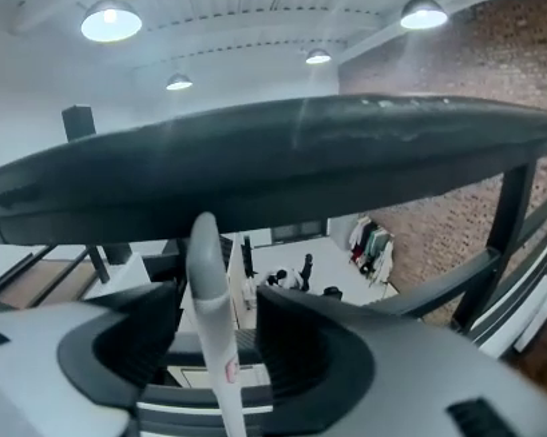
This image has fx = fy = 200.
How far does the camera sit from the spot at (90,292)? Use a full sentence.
Looking through the camera, the spot at (90,292) is about 3.5 feet away.
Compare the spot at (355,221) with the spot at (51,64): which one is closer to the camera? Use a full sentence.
In the depth comparison of the spot at (355,221) and the spot at (51,64), the closer one is the spot at (51,64).
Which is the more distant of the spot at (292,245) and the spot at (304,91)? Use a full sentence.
Depth comparison of the spot at (292,245) and the spot at (304,91): the farther is the spot at (292,245).
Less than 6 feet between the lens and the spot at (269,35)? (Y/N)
N
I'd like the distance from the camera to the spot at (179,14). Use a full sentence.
The distance between the lens and the spot at (179,14) is 6.6 feet.
